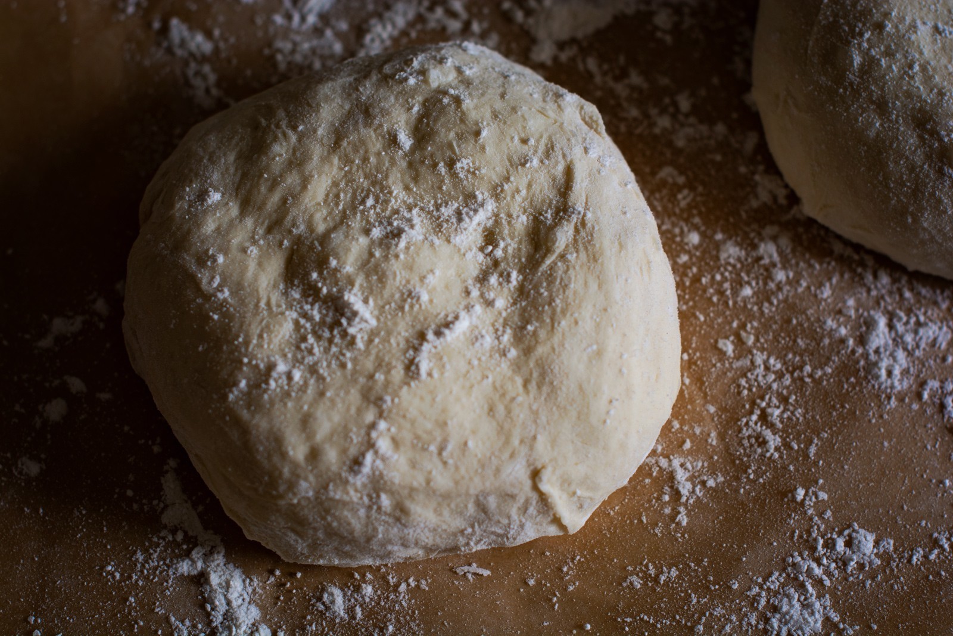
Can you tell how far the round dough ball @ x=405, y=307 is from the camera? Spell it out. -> two hundred eighty-nine millimetres
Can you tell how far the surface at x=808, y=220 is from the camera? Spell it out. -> three hundred eighty-one millimetres
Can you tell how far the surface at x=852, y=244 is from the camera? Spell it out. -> three hundred seventy-eight millimetres
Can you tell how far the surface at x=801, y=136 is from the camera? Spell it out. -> three hundred fifty-seven millimetres
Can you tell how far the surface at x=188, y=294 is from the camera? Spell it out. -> two hundred ninety-four millimetres
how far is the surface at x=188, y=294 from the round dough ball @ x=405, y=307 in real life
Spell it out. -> sixty-nine millimetres
